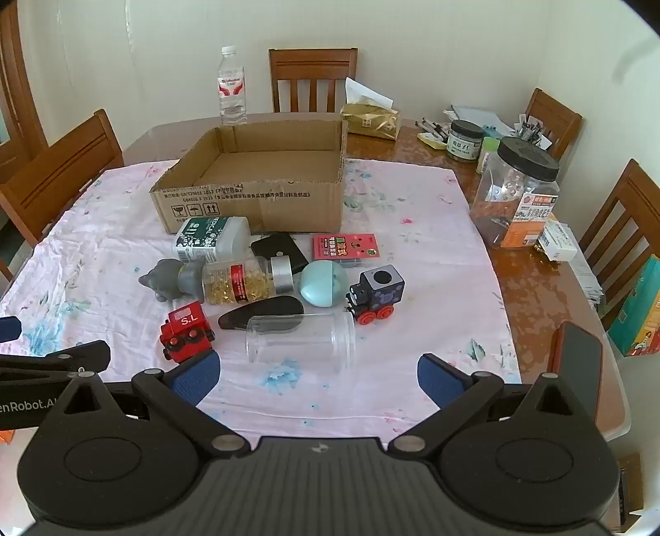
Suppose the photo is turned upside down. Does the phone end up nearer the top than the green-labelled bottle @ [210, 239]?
yes

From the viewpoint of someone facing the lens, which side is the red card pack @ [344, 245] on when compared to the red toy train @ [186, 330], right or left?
left

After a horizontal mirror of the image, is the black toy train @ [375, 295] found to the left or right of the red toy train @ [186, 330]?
left

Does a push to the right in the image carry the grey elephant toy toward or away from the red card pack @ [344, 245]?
toward

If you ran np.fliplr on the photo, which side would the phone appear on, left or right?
left

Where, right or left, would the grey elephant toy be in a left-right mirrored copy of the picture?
right

